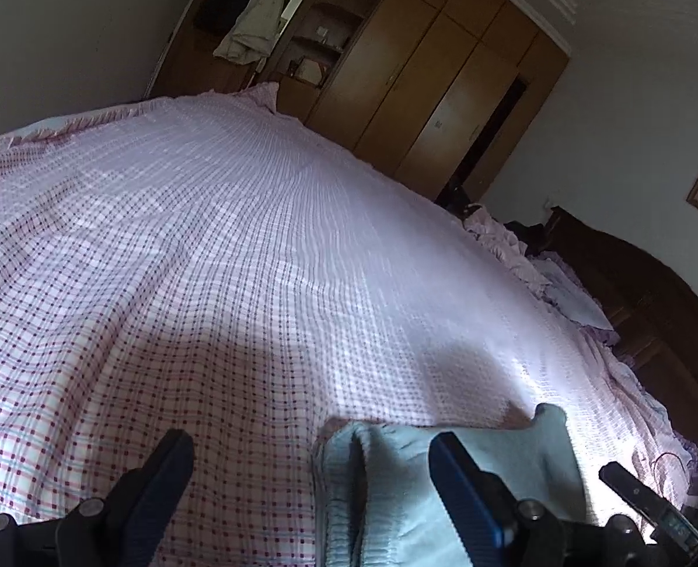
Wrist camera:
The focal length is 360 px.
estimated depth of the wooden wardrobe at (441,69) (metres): 2.38
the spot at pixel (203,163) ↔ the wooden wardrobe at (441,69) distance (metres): 2.65
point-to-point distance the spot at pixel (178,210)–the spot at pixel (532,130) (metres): 3.23
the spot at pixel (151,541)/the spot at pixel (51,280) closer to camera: spot at pixel (151,541)
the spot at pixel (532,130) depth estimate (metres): 2.65
